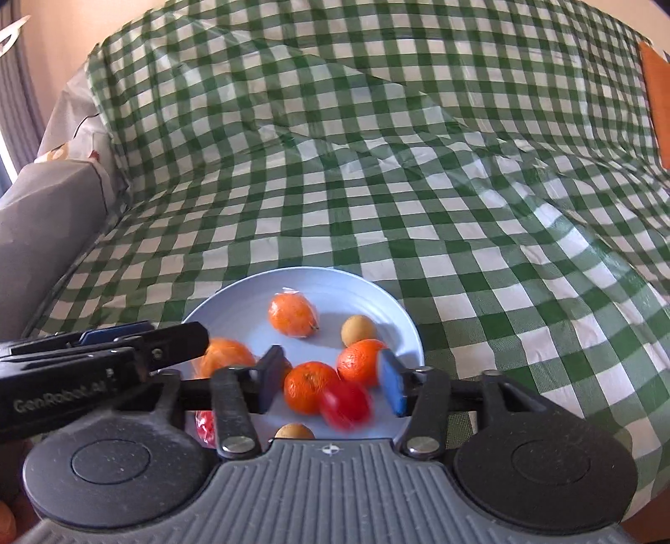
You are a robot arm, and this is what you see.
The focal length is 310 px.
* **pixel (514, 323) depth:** 237 millimetres
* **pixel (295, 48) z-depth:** 454 millimetres
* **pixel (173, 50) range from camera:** 445 millimetres
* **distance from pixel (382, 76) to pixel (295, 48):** 171 millimetres
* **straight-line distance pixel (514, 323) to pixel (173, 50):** 723 millimetres
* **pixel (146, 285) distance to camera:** 337 millimetres
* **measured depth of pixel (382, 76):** 488 millimetres
